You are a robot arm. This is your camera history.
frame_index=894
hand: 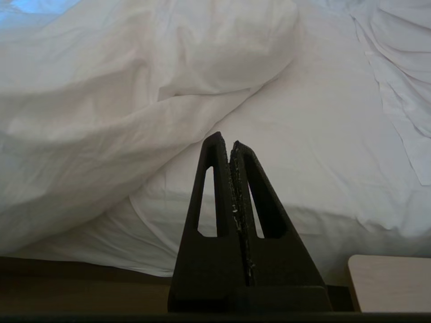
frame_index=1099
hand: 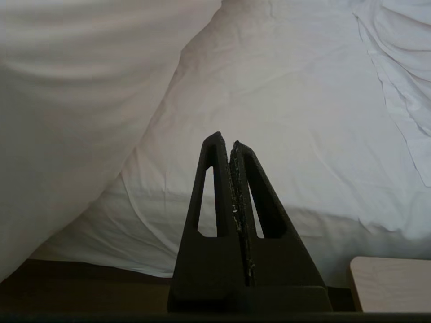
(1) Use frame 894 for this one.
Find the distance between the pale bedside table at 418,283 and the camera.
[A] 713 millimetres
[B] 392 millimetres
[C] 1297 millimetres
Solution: [B] 392 millimetres
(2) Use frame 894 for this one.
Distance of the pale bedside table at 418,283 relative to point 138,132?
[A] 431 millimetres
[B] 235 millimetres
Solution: [A] 431 millimetres
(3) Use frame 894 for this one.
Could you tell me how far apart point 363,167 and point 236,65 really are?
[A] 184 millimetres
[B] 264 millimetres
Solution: [B] 264 millimetres
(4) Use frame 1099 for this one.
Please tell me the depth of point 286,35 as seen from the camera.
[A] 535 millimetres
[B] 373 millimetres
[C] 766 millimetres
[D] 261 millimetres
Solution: [C] 766 millimetres
